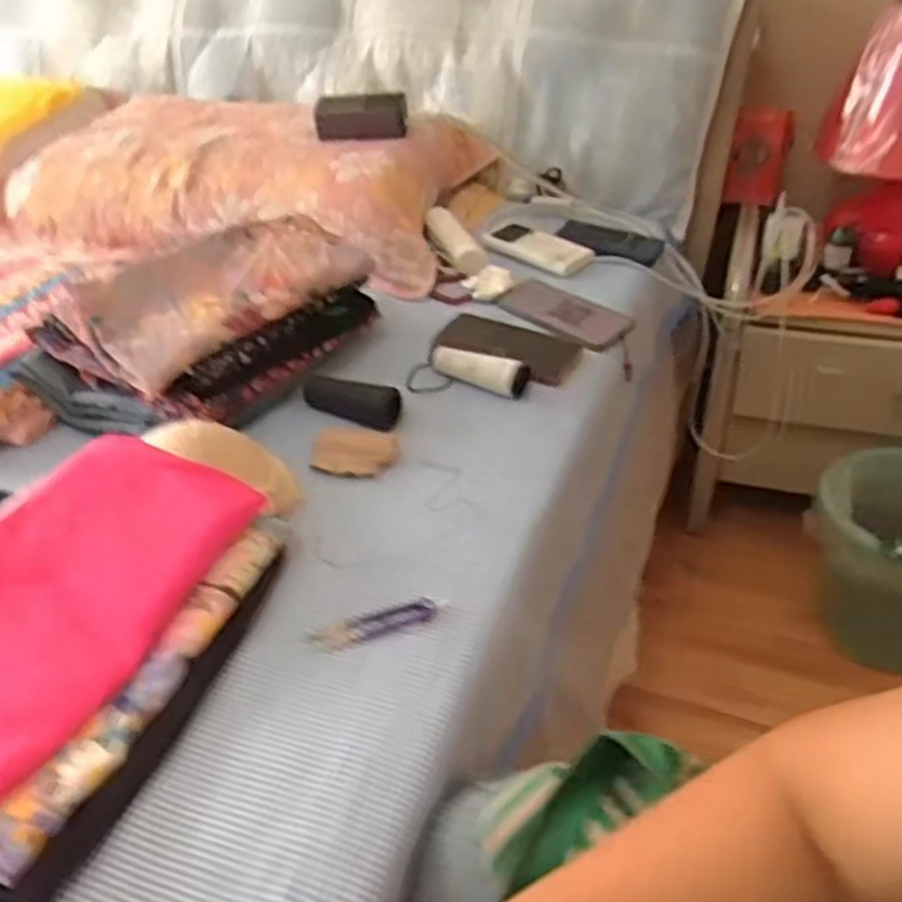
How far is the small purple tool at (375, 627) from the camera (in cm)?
64.5
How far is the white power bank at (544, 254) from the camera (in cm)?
113.7
